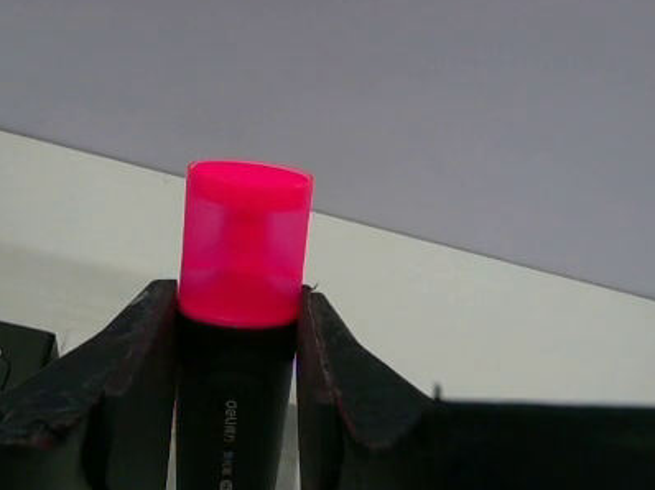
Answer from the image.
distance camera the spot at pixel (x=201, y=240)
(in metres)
0.132

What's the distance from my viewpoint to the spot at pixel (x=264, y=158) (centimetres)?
39.6

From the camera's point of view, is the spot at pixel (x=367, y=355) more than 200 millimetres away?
no

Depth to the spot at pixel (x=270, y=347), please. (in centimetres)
13.7

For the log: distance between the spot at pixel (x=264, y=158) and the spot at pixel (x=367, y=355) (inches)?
12.0

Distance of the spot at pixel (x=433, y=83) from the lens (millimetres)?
331

